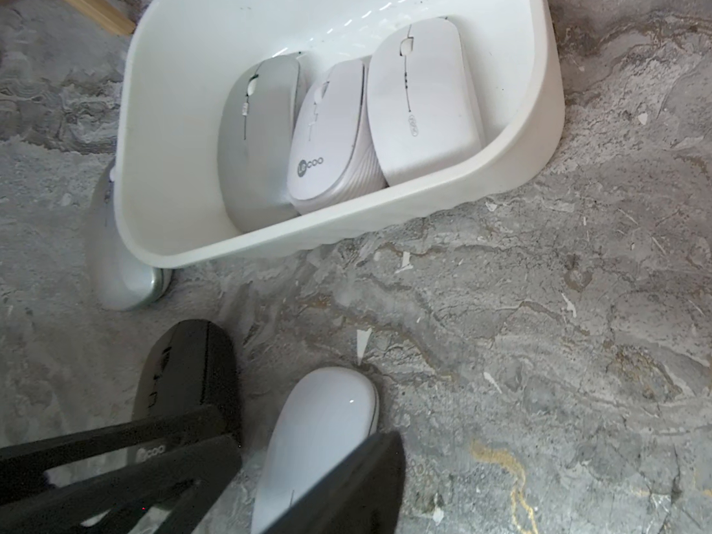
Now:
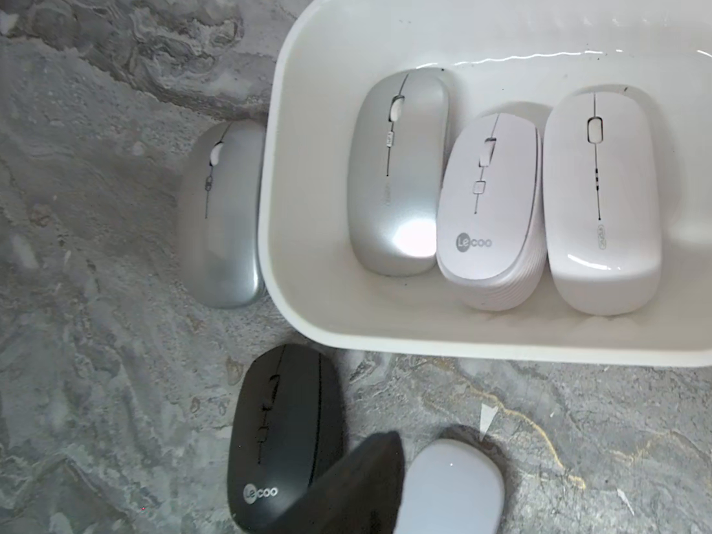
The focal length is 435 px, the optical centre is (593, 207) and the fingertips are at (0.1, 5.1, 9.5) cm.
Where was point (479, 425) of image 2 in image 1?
[356, 351]
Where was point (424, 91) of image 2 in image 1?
[278, 68]
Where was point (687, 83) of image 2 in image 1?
out of view
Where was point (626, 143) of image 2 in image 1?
[434, 49]
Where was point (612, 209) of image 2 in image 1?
[422, 101]
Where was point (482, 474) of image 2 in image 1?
[353, 387]
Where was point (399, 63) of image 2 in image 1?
[259, 55]
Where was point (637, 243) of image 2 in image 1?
[450, 124]
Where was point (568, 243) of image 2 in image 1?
[388, 140]
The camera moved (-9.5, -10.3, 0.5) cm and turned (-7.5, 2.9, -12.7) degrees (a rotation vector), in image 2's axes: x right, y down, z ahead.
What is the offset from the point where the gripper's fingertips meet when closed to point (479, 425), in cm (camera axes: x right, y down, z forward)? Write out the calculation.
Same point in image 1: (356, 351)
Lens distortion: small
Without the rotation = (356, 351) rotated by (7.5, -2.9, 12.7) degrees = (313, 237)
Shift in y = 237 − 425 = -188 px
Pixels from centre = 237 − 207 = 30 px
Depth = (focal length × move down − pixels from centre × move ahead) ÷ shift = (435 × (-10.3) − 30 × 0.5) ÷ (-188) = (-4480.5 − 15) ÷ (-188) = -4495.5 ÷ (-188) = 23.9 cm
Right of the camera ≈ -6.3 cm
Down from the camera ≈ 11.2 cm
Offset = (right, down, depth) − fingertips = (-6.3, 11.2, 23.9) − (0.1, 5.1, 9.5) = (-6.4, 6.1, 14.4) cm
Is that point where the fingertips would close? no
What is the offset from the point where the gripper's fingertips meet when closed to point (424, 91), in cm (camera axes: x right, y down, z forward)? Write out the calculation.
Same point in image 1: (278, 68)
Lens distortion: small
Without the rotation = (278, 68) rotated by (7.5, -2.9, 12.7) degrees = (271, -82)
Shift in y = -82 − 91 = -173 px
Pixels from centre = -82 − 207 = -289 px
Depth = (focal length × move down − pixels from centre × move ahead) ÷ shift = (435 × (-10.3) − (-289) × 0.5) ÷ (-173) = (-4480.5 − (-144.5)) ÷ (-173) = -4336 ÷ (-173) = 25.1 cm
Right of the camera ≈ -9.7 cm
Down from the camera ≈ -6.2 cm
Offset = (right, down, depth) − fingertips = (-9.7, -6.2, 25.1) − (0.1, 5.1, 9.5) = (-9.8, -11.3, 15.6) cm
Is that point where the fingertips would close? no
